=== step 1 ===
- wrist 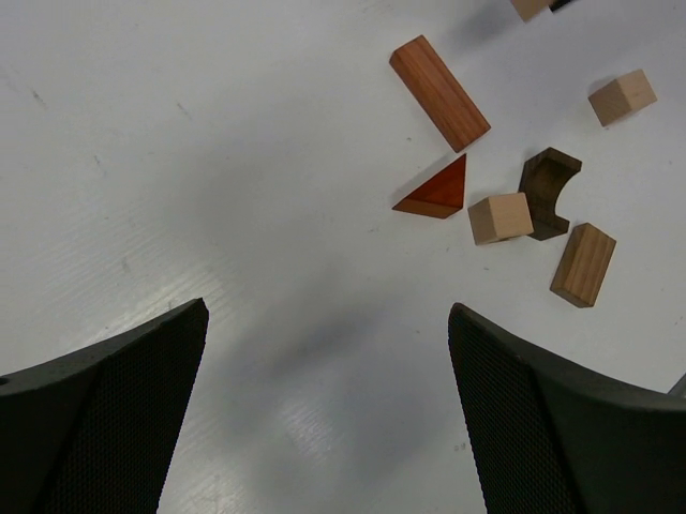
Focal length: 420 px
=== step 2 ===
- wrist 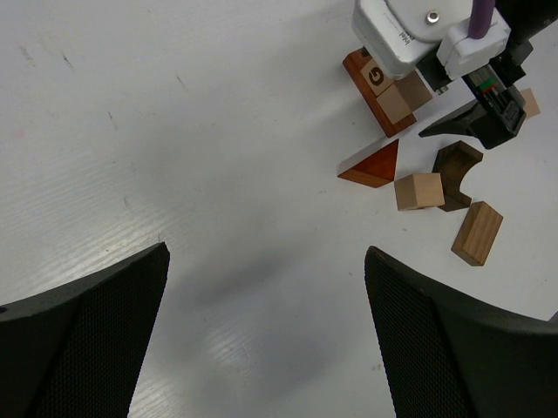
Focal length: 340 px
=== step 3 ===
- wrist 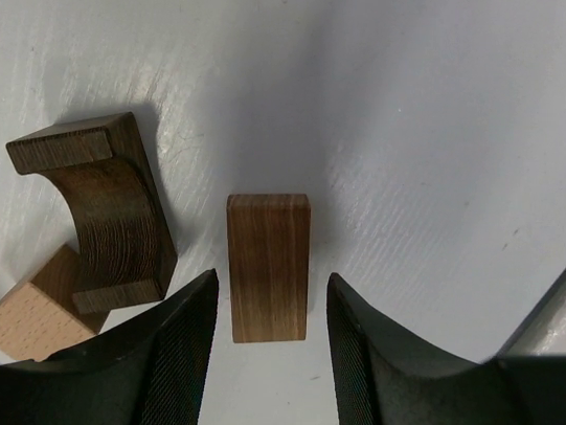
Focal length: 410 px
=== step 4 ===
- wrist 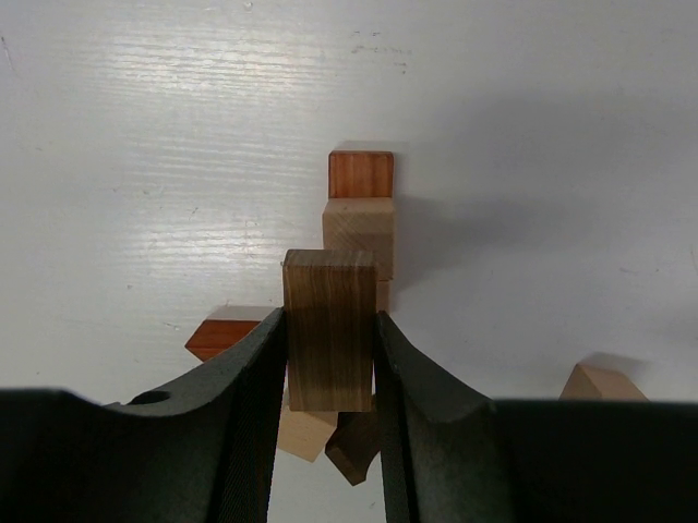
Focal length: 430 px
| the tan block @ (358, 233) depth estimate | 16.0 cm. |
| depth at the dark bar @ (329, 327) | 13.9 cm. |
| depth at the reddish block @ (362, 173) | 19.5 cm. |
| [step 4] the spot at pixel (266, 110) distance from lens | 20.1 cm. |
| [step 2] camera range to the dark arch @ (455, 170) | 33.7 cm. |
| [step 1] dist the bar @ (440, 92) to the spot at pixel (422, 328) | 17.4 cm. |
